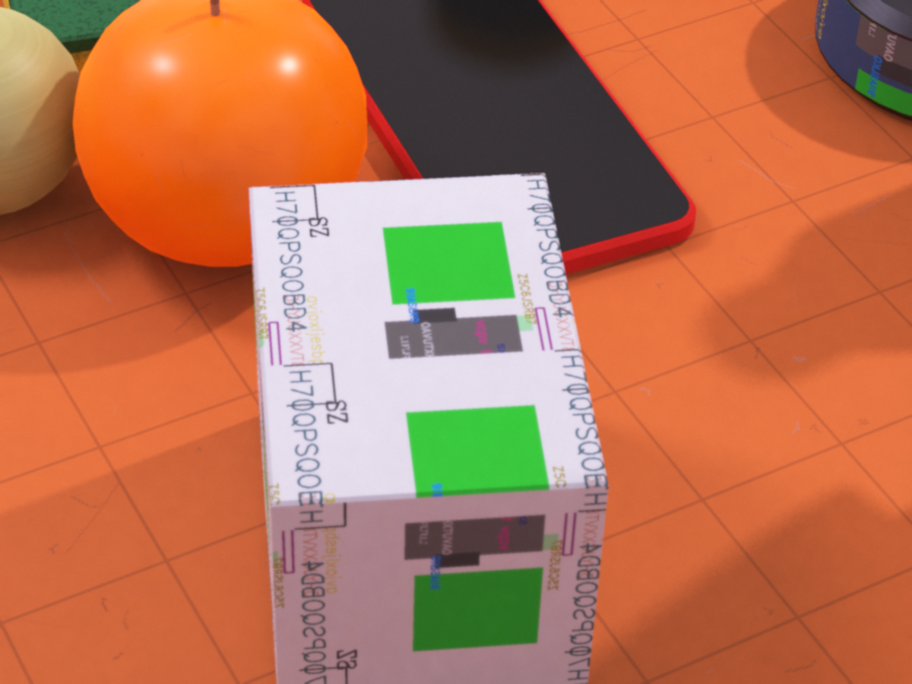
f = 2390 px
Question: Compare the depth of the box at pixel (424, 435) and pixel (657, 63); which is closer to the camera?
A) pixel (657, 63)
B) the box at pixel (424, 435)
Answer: B

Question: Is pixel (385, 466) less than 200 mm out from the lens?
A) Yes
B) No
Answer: B

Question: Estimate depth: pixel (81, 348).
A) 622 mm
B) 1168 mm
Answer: A

